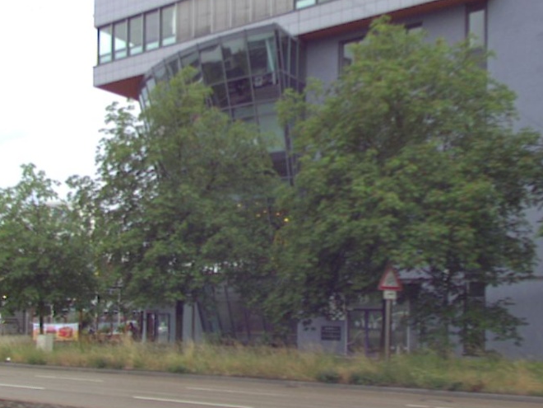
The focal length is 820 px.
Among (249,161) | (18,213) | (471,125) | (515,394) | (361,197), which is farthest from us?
(18,213)

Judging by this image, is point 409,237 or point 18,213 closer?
point 409,237

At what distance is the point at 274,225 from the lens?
99.4 feet

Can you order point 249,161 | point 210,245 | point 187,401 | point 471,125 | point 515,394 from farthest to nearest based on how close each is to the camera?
point 249,161 → point 210,245 → point 471,125 → point 515,394 → point 187,401

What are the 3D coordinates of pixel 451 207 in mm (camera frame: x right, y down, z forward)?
(4557, 117, 21419)

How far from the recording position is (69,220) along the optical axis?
36659 mm

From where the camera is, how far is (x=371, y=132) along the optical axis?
24.1 m

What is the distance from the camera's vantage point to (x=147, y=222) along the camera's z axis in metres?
27.3

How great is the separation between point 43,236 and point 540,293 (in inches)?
806

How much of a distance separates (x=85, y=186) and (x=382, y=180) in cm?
1278

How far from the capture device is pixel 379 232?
831 inches

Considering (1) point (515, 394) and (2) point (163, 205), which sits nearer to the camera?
(1) point (515, 394)

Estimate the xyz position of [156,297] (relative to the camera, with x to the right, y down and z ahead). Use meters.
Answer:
(-3.80, 2.97, 26.63)

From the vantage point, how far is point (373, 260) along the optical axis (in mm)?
21672

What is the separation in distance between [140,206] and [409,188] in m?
10.4

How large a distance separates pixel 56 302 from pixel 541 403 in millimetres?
20582

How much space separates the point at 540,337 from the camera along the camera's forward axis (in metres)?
33.2

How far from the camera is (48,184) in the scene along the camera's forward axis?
118 feet

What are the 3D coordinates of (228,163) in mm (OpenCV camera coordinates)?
(-1571, -1366, 29291)

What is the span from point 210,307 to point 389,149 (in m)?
7.63

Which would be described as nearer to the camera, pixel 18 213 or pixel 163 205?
pixel 163 205

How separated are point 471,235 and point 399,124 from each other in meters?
5.22

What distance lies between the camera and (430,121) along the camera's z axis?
2445 centimetres
